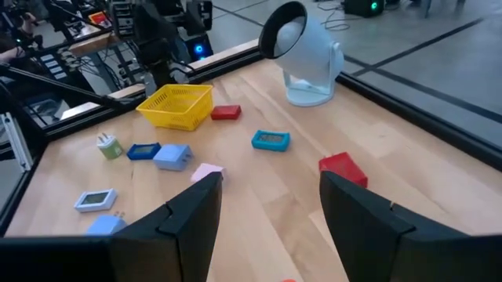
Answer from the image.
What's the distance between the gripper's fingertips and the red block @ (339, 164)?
28.0 centimeters

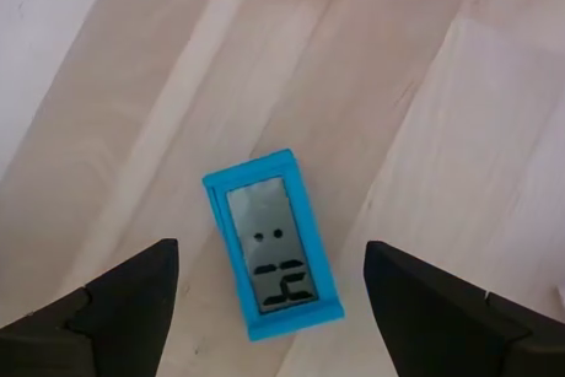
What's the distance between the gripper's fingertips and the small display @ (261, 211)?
3.8 centimeters

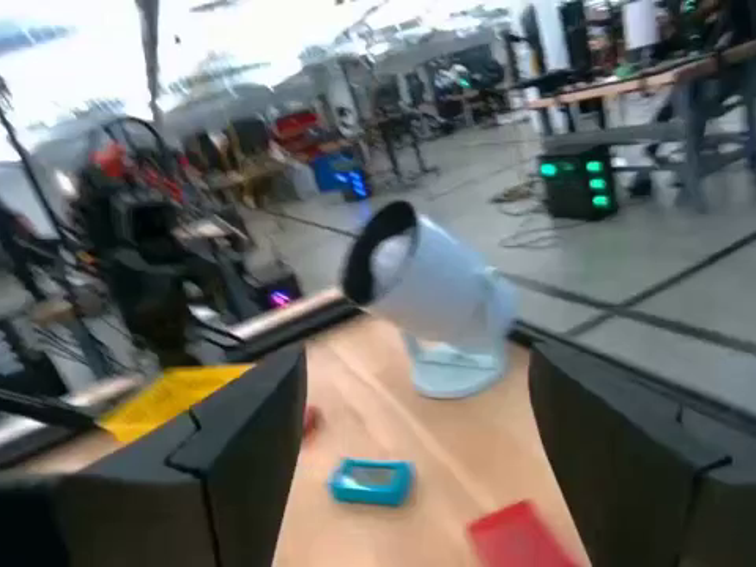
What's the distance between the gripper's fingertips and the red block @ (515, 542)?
24.3 centimeters

